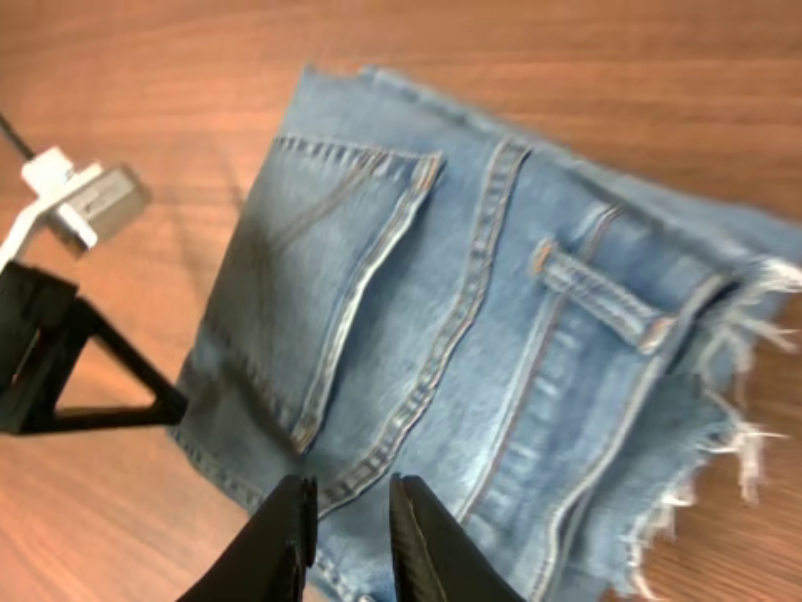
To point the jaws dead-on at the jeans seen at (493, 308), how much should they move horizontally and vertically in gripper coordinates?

You'd move 6.0 cm to the right and 2.9 cm down.

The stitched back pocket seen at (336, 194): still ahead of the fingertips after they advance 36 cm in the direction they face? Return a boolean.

false

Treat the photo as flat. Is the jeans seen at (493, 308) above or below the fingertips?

The jeans seen at (493, 308) appears above the fingertips in the photo.

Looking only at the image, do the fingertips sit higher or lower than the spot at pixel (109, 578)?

The fingertips are higher in the image.

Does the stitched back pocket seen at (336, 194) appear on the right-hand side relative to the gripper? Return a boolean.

false

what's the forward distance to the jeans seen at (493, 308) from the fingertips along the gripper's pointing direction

13.9 cm ahead.

